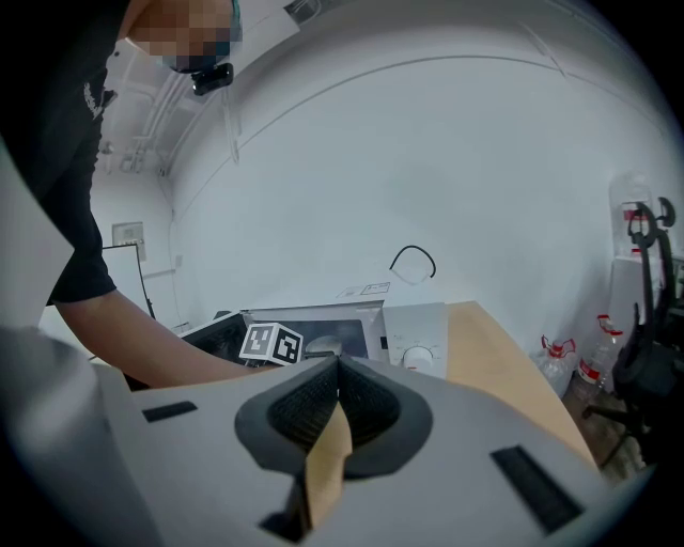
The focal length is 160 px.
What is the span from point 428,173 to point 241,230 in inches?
47.37

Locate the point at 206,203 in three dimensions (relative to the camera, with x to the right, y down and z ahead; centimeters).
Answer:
(-125.6, -65.9, 116.8)

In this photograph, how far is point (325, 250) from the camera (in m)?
0.83

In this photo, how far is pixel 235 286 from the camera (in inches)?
46.42

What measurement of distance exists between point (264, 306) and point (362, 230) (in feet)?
1.85

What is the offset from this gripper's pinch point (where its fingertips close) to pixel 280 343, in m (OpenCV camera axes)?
(-0.094, 0.061, 0.137)

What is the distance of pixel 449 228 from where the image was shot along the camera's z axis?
607mm

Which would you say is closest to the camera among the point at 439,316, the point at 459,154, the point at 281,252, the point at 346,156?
the point at 439,316

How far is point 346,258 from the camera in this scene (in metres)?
0.80

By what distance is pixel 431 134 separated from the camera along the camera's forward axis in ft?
1.78

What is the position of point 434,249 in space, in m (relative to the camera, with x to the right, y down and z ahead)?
(0.405, -0.109, 0.648)

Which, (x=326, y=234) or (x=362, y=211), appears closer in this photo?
(x=362, y=211)

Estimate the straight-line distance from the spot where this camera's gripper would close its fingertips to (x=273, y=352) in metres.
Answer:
0.17

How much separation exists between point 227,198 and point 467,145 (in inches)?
61.73

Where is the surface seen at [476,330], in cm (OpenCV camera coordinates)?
(42.4, 17.9, 40.9)

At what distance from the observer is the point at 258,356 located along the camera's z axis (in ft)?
0.72

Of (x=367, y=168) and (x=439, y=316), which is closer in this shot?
(x=439, y=316)

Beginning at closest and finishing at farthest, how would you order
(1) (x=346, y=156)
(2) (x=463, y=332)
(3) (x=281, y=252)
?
(2) (x=463, y=332) < (1) (x=346, y=156) < (3) (x=281, y=252)

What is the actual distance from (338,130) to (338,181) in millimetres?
293

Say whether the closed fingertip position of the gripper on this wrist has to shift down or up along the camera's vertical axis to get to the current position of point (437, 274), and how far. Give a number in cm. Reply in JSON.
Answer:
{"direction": "up", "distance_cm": 5.4}

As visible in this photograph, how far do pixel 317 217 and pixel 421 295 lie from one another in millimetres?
730

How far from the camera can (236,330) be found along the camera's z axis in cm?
31.8

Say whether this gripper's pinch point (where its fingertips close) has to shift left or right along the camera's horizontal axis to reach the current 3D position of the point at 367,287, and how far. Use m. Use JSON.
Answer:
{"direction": "right", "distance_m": 0.053}

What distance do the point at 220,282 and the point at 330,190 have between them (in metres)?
1.25

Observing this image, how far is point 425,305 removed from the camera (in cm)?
17.2

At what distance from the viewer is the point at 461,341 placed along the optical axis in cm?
38.8
